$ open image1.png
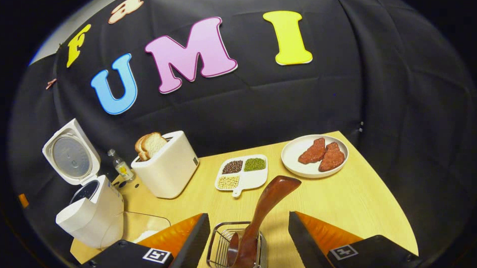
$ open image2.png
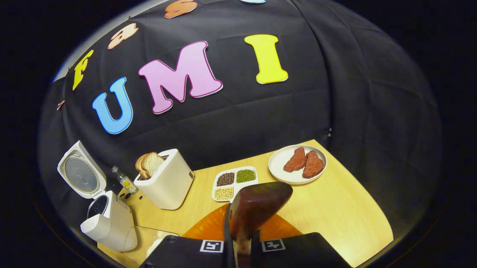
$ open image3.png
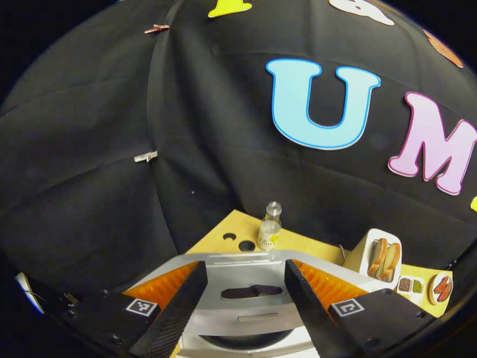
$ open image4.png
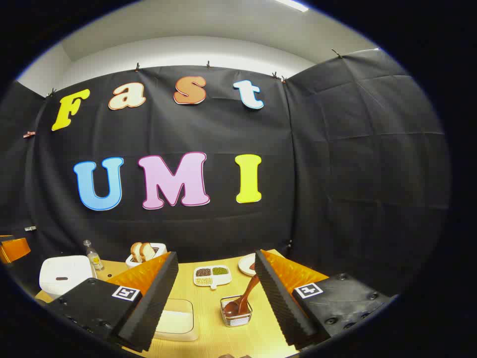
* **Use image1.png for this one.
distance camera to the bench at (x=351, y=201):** 25cm
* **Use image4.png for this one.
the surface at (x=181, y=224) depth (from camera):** 75cm
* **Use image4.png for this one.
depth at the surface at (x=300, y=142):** 99cm
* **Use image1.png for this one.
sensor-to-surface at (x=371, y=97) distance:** 53cm
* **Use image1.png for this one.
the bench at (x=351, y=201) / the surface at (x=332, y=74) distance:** 58cm
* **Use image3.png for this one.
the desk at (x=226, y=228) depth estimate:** 62cm
